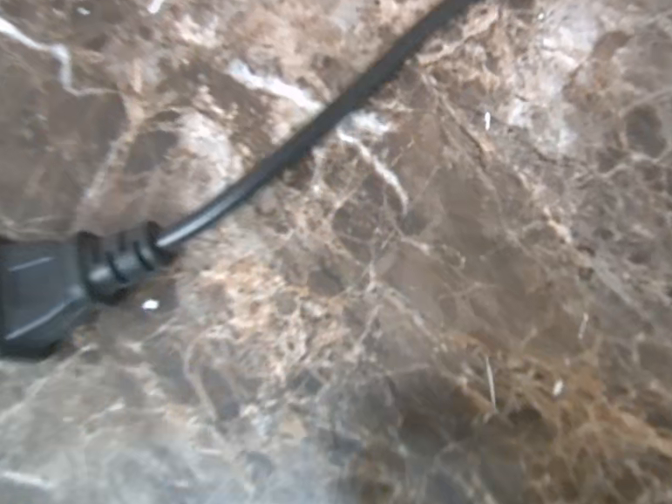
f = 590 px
1. How far is point [309, 85] located from the plug seen at [36, 296]?
0.080 m.
2. Which is at a greater distance from the camera, the plug seen at [36, 296] or point [485, 337]?
The plug seen at [36, 296].
3. Let me know the depth of point [380, 57].
0.140 m.
4. Guess how far point [394, 136] is from the lens.
0.135 m.
